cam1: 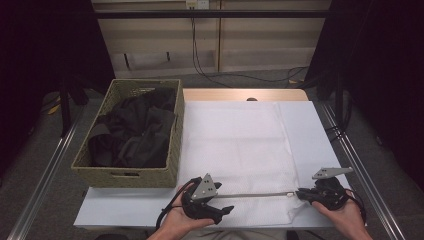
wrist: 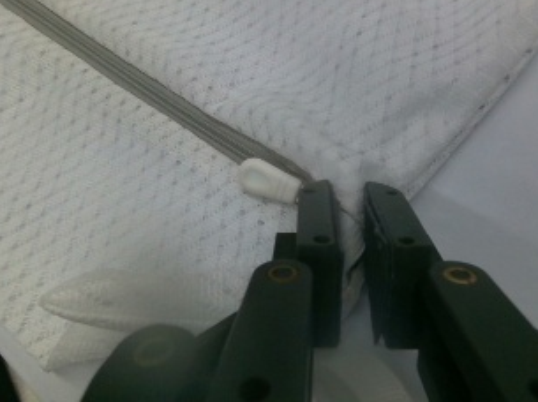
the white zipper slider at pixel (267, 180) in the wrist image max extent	0.017 meters
